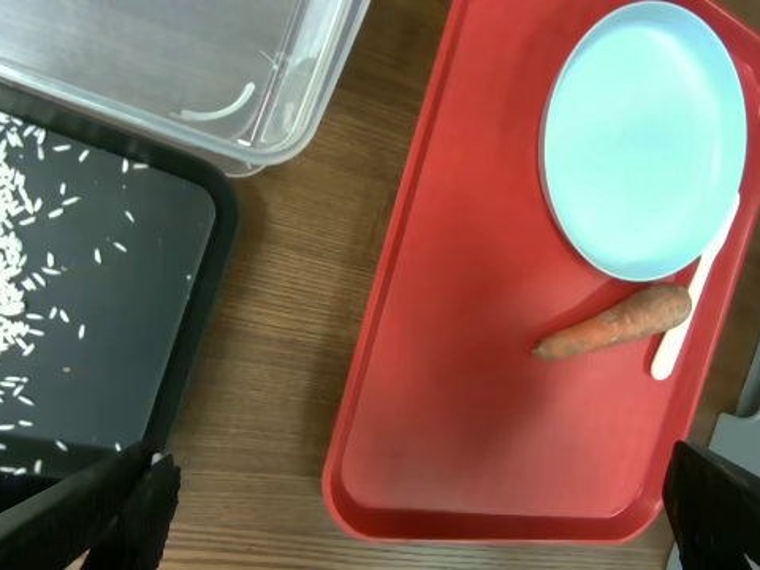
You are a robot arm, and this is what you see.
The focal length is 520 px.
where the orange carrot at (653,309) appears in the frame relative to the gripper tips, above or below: above
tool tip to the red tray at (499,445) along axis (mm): 205
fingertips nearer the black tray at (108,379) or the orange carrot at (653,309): black tray
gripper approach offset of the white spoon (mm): 268
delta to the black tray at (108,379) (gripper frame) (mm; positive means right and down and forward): -157, +83, +139
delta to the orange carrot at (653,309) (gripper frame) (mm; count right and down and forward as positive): +162, +99, +243
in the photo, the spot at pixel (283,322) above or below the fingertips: above
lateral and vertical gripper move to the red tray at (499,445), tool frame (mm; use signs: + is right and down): +56, +187
